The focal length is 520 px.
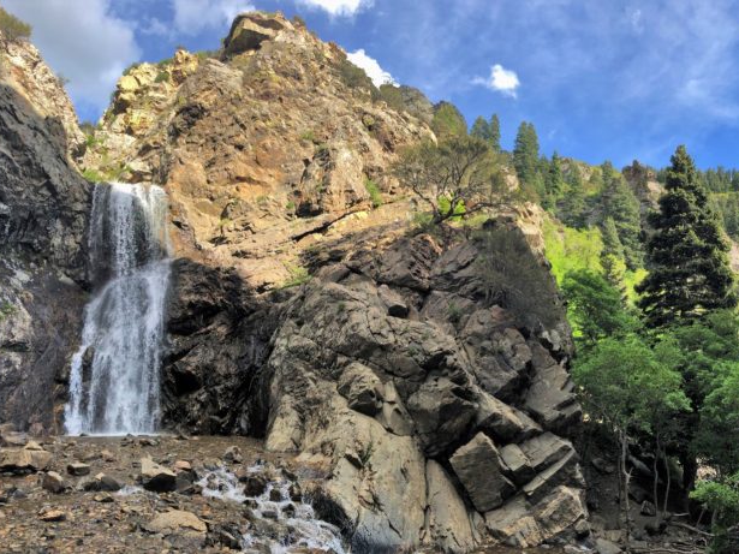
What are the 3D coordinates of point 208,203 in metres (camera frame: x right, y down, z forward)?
(-14.70, -6.69, 46.62)

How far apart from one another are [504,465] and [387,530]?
22.0 ft

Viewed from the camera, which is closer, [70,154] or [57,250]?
[57,250]

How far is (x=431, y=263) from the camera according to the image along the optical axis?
35.6 metres

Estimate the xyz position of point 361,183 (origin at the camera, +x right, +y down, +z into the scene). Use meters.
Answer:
(-0.80, -8.58, 47.35)

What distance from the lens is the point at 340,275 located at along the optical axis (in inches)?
1315

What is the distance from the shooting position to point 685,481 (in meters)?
30.1

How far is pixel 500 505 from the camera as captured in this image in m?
20.9

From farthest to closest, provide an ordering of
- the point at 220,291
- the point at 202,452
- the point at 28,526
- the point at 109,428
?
1. the point at 220,291
2. the point at 109,428
3. the point at 202,452
4. the point at 28,526

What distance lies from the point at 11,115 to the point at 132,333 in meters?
18.1

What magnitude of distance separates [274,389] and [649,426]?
58.5 feet

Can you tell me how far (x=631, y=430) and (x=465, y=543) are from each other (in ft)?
54.7

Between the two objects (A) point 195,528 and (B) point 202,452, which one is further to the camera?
(B) point 202,452

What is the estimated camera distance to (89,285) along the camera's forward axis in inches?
1429

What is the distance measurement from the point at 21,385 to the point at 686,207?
139 feet

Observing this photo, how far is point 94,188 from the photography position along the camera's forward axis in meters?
39.8

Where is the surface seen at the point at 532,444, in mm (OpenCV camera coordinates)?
(7304, 7483, 23491)

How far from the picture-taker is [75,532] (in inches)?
449

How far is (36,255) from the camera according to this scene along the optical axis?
3372 centimetres

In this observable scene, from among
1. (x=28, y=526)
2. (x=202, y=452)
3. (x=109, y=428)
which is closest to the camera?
(x=28, y=526)

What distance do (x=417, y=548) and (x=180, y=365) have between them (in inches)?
767

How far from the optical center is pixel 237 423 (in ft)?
98.0

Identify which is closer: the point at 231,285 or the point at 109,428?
the point at 109,428
